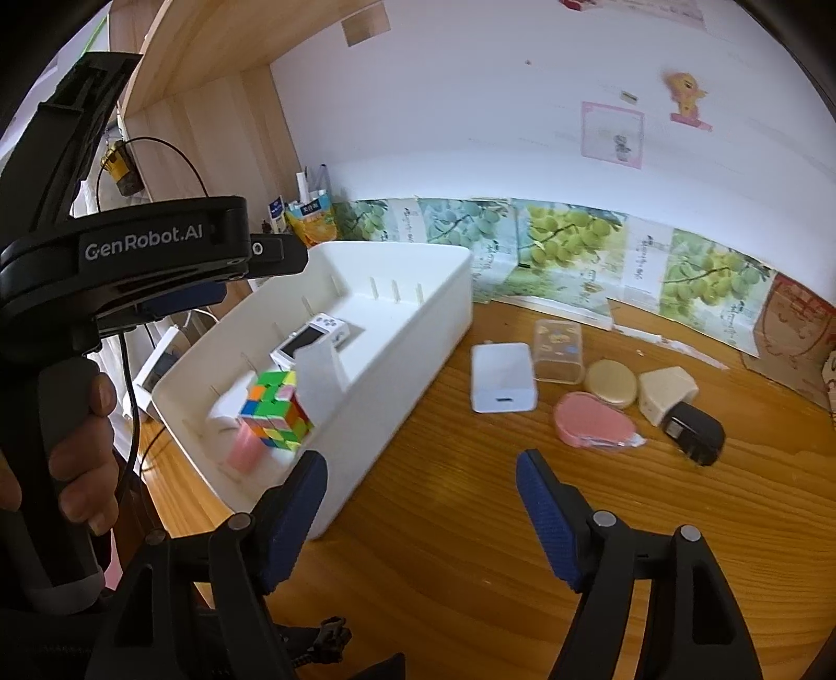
Operator: For an observer opposite the camera and looking at it, does the white charger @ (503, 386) appear to the left of the cube @ (271, 411)?
Robot: Yes.
Operator: If this shot were displayed unmirrored, unlike a selfie preview, is the cube @ (271, 411) on the right or left of the white charger?
Robot: Left.
